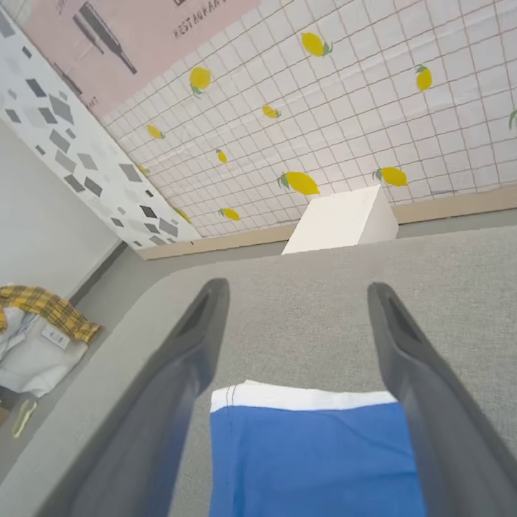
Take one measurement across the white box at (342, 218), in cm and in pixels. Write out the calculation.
Real size: about 24.8 cm
Edges: (297, 224), (392, 212)
Size in the image = sqrt((392 - 297)^2 + (224 - 212)^2) = 96 px
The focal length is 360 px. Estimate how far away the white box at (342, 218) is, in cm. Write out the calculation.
Distance from the camera = focal length * real size / size in the image = 360 * 24.8 / 96 = 93.0 cm
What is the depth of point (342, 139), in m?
0.853
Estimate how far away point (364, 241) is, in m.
0.807
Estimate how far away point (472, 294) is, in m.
0.297
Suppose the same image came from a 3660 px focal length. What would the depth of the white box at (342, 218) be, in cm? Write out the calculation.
Distance from the camera = focal length * real size / size in the image = 3660 * 24.8 / 96 = 945.5 cm
